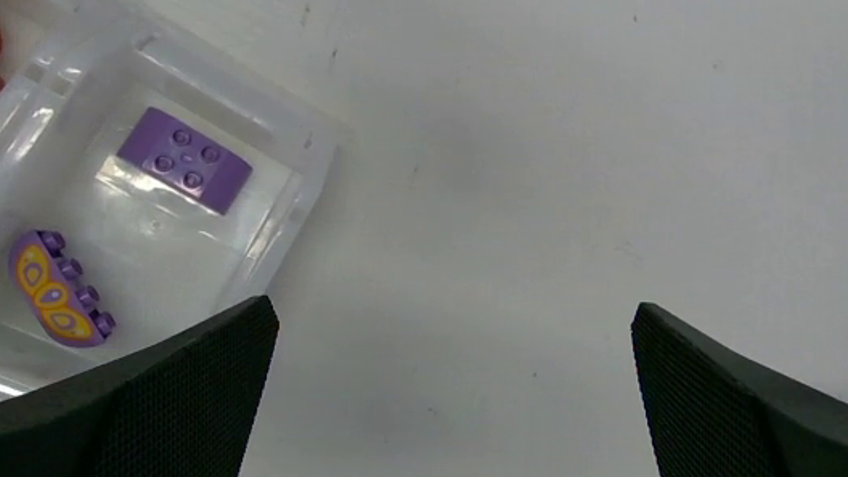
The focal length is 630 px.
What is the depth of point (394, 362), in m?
0.401
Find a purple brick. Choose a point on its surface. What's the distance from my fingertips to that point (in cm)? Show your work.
Where the fingertips would meet: pixel (451, 310), depth ≈ 14.9 cm
Purple brick: pixel (163, 146), depth ≈ 32.9 cm
Forward = object depth − fingertip depth = 32.9 − 14.9 = 18.0 cm
Right of the fingertips ≈ -15.9 cm
Down from the fingertips ≈ -6.4 cm
Straight-line distance = √(forward² + right² + down²) = √(18.0² + (-15.9)² + (-6.4)²) = 24.9 cm
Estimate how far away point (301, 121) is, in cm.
34.3
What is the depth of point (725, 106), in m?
0.496
